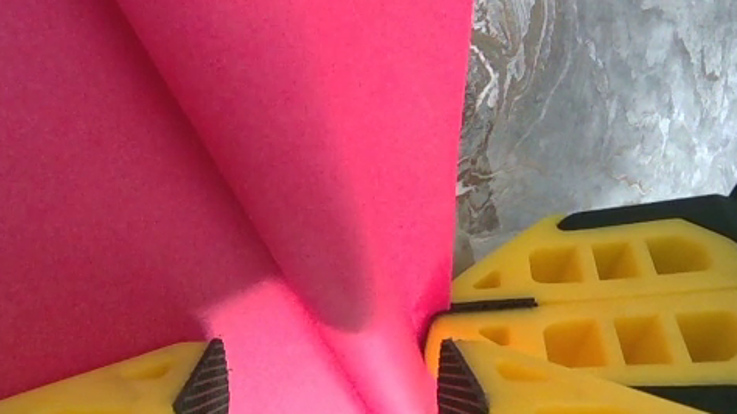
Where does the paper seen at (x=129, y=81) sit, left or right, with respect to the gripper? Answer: left
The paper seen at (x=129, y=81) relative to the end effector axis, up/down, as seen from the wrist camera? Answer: 48 mm up
